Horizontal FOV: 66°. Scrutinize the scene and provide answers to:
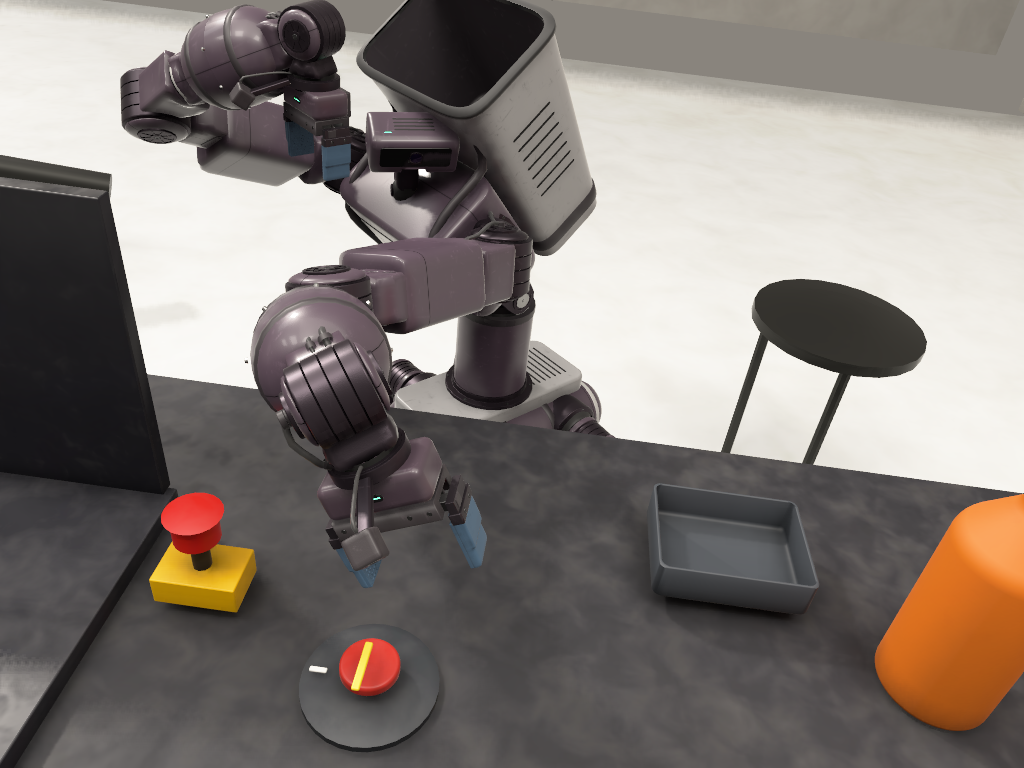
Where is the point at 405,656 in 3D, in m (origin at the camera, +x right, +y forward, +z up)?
(-0.111, 0.822, -0.283)

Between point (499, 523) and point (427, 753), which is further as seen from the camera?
point (499, 523)

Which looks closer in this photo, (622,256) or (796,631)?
(796,631)

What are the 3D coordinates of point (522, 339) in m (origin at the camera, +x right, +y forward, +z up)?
(0.022, 1.649, 0.093)

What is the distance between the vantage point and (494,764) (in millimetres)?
751

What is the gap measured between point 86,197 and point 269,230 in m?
2.995

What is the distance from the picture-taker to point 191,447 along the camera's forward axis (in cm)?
106.4

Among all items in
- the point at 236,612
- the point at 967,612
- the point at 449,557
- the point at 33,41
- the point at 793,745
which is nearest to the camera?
the point at 967,612

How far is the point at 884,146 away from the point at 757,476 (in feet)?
17.314

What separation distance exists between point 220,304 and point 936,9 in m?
8.665

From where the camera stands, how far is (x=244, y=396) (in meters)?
1.163

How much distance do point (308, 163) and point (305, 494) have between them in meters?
0.662

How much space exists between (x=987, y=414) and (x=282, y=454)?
280.4 cm

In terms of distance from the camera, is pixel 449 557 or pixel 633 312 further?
pixel 633 312

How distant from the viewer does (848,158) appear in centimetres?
525.0

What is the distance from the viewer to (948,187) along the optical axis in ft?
16.316

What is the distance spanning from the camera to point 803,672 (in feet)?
2.848

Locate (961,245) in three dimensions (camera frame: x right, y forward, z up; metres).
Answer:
(2.407, 4.235, 0.742)

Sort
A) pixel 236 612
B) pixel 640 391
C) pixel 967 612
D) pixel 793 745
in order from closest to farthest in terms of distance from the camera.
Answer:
pixel 967 612
pixel 793 745
pixel 236 612
pixel 640 391

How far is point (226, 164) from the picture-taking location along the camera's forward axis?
1359mm

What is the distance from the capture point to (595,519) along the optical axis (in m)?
1.028

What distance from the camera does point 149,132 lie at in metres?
1.217

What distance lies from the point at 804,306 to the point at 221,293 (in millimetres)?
2183
